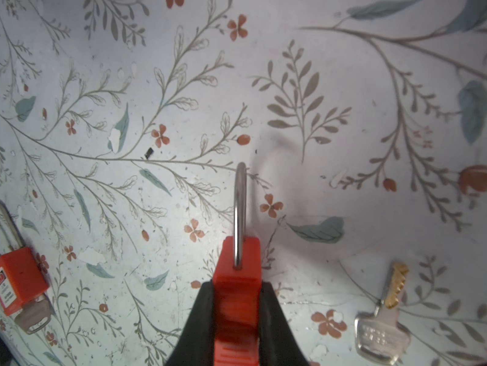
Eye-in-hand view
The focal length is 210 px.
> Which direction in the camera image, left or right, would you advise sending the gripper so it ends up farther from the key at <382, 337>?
Left.
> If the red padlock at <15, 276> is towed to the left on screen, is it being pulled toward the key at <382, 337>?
No.
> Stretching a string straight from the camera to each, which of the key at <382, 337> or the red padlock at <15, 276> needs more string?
The red padlock.
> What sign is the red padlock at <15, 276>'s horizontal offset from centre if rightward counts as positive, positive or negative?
Negative.
